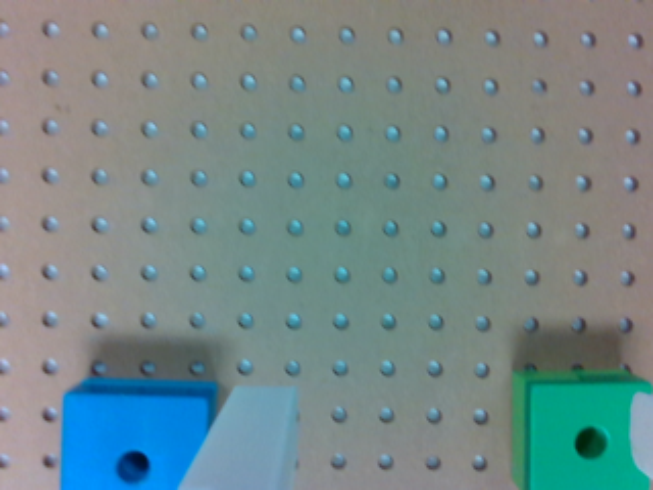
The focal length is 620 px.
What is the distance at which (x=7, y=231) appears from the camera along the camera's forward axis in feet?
1.074

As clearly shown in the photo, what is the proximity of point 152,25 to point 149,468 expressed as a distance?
0.222 m

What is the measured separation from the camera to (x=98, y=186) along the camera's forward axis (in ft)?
1.074

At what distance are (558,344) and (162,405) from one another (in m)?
0.207

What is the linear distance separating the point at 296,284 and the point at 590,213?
0.160 metres

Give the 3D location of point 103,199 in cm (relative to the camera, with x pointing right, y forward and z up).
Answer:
(-11.7, 32.8, 2.3)

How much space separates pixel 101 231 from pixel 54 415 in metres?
0.100

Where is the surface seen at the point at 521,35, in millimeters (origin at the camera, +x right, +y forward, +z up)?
(101, 330, 109)

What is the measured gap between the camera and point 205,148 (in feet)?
1.076

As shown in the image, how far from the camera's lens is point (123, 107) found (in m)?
0.326

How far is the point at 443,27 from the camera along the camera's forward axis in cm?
32.8

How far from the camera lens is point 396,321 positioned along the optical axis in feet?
0.233

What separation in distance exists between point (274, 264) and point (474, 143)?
12.3 cm

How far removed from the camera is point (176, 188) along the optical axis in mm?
328

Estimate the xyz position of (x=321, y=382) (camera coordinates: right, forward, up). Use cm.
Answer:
(-0.3, 33.3, -7.4)

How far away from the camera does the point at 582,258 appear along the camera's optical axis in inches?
13.17

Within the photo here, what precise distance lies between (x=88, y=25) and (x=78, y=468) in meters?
0.221

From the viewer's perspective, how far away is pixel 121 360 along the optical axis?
33.1 centimetres
